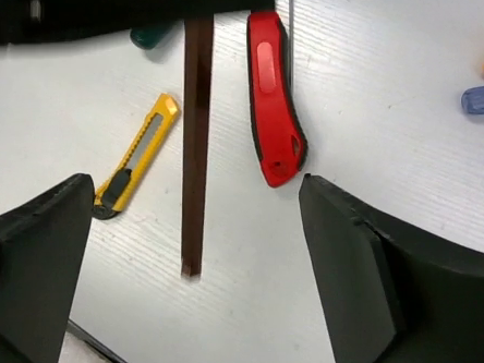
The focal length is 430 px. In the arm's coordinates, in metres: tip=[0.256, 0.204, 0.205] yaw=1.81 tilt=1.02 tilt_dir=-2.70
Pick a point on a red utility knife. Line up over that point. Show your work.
Red utility knife: pixel (279, 138)
Going straight down, the gripper lands at: (274, 181)
Error right in the image ≈ 0.005 m
Error up in the image ≈ 0.032 m
Image right, in the arm's axes = (cos(yaw), sin(yaw)) = (cos(1.81), sin(1.81)) = (-0.237, 0.972)
Image up, in the arm's axes = (-sin(yaw), cos(yaw)) = (-0.972, -0.237)
Move = error right × image right + error up × image up = 0.005 × (-0.237, 0.972) + 0.032 × (-0.972, -0.237) = (-0.032, -0.003) m
New position = tip + move = (0.256, 0.204) + (-0.032, -0.003) = (0.224, 0.201) m
Distance to move = √((-0.032)² + (-0.003)²) = 0.032 m
Lined up already (within 0.02 m)? 0.032 ≥ 0.02, so no
